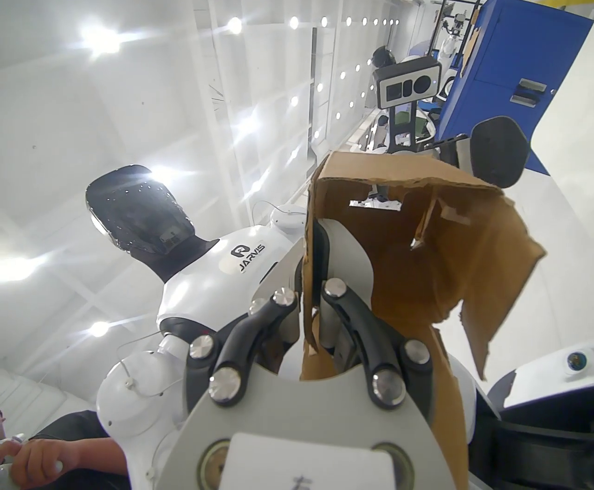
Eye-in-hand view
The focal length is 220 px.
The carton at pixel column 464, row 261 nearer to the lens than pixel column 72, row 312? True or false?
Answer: true
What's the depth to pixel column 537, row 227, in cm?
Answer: Close to 142.2 centimeters.
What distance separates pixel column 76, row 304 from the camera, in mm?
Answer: About 2517 millimeters.
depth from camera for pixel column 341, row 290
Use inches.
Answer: The camera is 3.3 inches from pixel column 341, row 290.
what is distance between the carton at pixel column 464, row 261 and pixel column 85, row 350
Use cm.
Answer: 423.8 centimeters or so.
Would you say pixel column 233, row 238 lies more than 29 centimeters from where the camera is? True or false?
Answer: true
